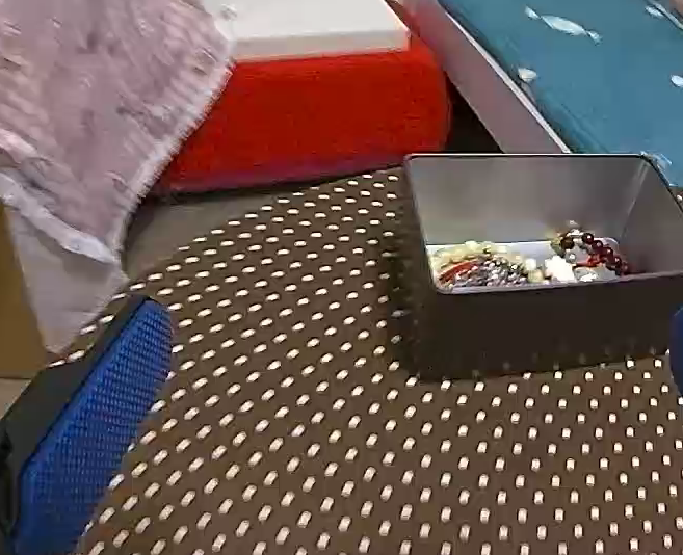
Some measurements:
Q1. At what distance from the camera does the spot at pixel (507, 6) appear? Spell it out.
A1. one thousand two hundred sixty-eight millimetres

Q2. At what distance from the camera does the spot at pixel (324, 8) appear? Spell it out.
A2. one thousand three hundred one millimetres

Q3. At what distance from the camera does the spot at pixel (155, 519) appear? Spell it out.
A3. two hundred fifty-two millimetres

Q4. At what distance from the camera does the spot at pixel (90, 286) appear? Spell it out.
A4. eight hundred ninety millimetres

